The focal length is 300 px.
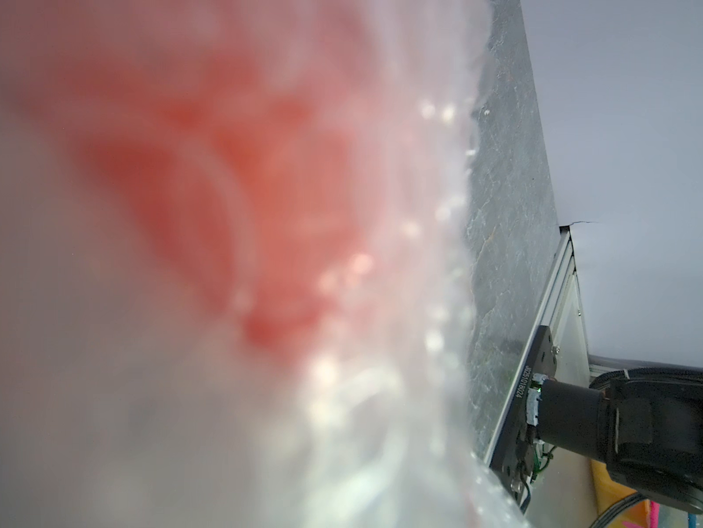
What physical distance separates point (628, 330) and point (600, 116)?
37.3 centimetres

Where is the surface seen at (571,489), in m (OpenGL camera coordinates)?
(0.333, -0.322, -0.485)

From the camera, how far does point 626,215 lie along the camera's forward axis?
1.560 ft

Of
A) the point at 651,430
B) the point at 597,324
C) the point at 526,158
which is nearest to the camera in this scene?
the point at 651,430

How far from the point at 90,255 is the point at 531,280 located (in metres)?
0.420

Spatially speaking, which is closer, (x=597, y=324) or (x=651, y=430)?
(x=651, y=430)

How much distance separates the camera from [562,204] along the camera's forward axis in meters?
0.502

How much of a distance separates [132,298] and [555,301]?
516 mm

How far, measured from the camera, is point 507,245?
0.322 m

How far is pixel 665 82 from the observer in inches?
14.82

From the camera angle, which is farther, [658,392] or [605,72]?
[605,72]

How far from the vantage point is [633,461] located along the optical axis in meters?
0.255

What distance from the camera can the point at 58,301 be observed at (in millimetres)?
76

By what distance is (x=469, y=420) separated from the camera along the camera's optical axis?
254mm

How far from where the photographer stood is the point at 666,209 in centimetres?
45.1

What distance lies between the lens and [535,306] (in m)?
0.385

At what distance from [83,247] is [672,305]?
2.428 feet

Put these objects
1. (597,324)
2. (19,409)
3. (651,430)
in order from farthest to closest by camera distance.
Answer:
(597,324)
(651,430)
(19,409)

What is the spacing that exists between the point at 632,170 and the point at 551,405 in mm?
336

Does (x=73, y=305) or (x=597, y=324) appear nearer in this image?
(x=73, y=305)

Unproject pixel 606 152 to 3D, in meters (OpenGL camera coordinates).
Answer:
(0.349, 0.145, -0.438)

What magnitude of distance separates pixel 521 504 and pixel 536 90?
463 mm

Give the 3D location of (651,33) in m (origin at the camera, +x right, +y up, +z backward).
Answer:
(0.336, 0.244, -0.360)
